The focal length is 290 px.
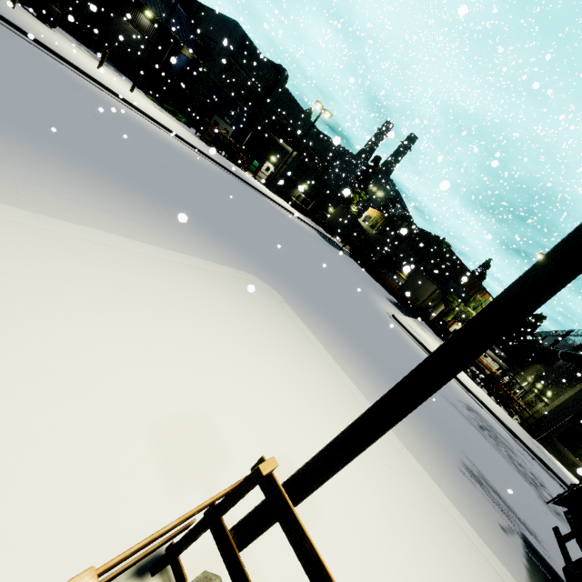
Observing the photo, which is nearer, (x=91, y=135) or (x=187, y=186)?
(x=91, y=135)

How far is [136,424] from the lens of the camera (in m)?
2.72

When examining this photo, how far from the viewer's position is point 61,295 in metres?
3.28

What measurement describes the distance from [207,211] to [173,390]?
28.9 feet

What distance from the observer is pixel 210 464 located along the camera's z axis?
290 centimetres

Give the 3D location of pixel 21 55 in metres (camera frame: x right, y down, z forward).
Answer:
(-9.58, -8.35, 10.34)

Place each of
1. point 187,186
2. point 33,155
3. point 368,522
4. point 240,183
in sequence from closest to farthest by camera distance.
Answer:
point 368,522, point 33,155, point 187,186, point 240,183

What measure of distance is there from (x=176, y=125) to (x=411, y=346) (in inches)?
927

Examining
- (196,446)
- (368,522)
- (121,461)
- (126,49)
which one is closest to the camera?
(121,461)

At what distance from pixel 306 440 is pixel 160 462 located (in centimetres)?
216

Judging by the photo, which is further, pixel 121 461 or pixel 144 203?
pixel 144 203

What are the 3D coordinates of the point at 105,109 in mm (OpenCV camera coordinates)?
(-7923, -7730, 12398)

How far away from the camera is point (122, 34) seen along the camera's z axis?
28.8 m

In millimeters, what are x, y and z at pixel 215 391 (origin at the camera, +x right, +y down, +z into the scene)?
(-965, 1277, 3697)

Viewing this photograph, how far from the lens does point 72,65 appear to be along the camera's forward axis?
14078 millimetres

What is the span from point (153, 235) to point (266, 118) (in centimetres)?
3514

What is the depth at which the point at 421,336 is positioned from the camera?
75.0 ft

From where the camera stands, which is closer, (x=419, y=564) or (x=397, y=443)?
(x=419, y=564)

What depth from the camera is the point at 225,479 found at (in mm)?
2879

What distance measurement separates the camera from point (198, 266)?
6094 millimetres

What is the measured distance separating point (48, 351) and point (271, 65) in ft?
134

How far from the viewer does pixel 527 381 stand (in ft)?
105

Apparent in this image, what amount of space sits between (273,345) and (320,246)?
21.4 metres
